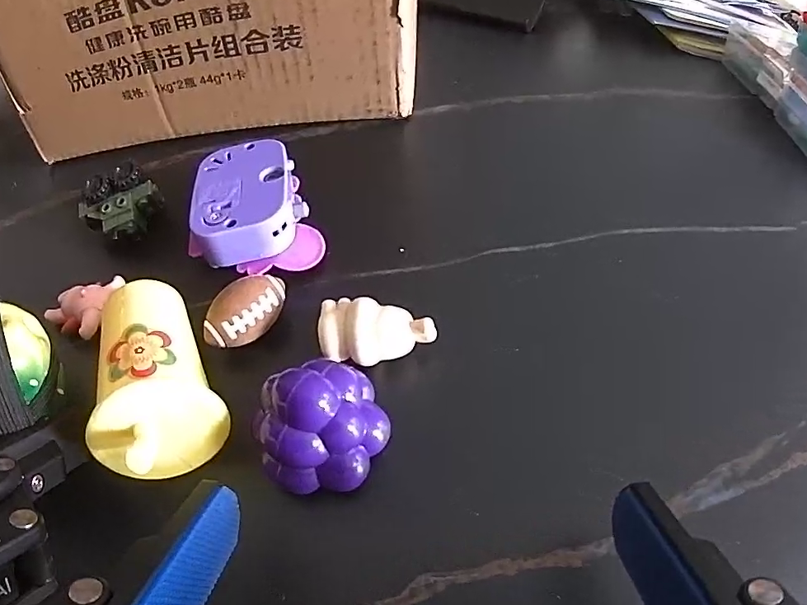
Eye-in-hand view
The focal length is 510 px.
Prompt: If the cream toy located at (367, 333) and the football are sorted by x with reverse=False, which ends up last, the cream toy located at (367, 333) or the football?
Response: The cream toy.

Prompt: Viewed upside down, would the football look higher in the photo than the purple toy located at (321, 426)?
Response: No.

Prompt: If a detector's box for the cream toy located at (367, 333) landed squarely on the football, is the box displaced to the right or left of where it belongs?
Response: Left.

